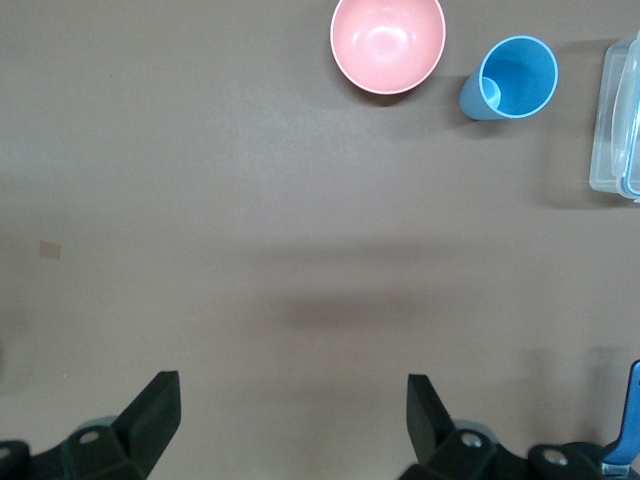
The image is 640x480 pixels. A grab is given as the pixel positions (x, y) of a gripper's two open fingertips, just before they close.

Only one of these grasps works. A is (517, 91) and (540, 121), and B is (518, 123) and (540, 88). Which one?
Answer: A

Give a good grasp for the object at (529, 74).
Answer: [[478, 50], [501, 128]]

